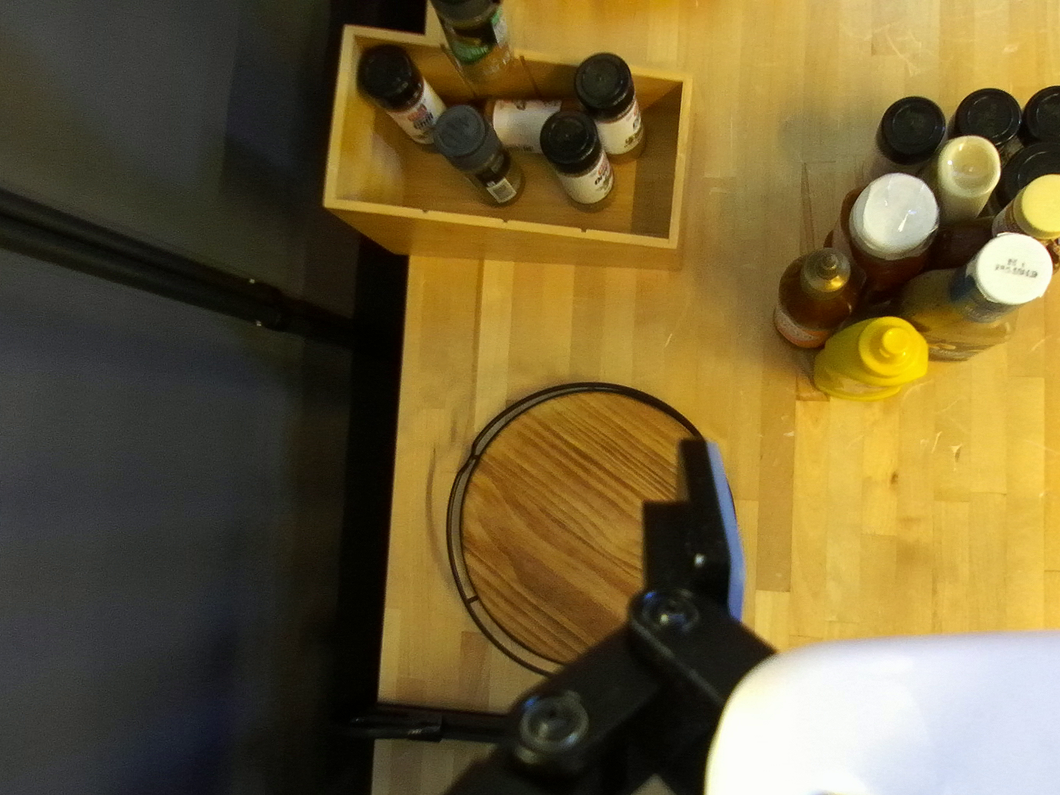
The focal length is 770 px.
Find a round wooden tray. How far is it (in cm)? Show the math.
Location: (573, 459)
Edge pixels: (501, 649), (606, 383)
Size in the image = sqrt((606 - 501)^2 + (649 - 383)^2) = 286 px
Actual size ≈ 24.1 cm
Depth = focal length * actual size / size in the image = 770 * 24.1 / 286 = 64.9 cm
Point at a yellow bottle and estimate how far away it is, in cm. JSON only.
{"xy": [872, 357], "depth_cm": 51.7}
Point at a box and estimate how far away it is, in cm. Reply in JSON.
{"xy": [416, 224], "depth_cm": 62.0}
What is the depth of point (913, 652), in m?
0.079
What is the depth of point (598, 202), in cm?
66.6
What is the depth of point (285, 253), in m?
0.803
